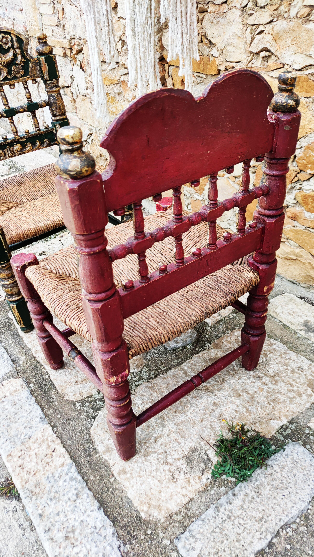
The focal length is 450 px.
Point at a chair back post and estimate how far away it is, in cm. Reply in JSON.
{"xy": [97, 282], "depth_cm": 80.8}
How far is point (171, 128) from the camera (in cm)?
77.3
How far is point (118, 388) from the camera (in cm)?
97.3
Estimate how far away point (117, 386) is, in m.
0.969
